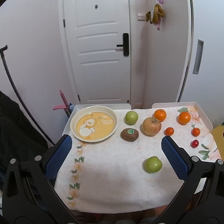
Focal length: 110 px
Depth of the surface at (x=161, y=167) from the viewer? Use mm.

259

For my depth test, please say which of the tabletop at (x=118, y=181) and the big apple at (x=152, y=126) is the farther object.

big apple

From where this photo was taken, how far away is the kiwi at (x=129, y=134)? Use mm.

361

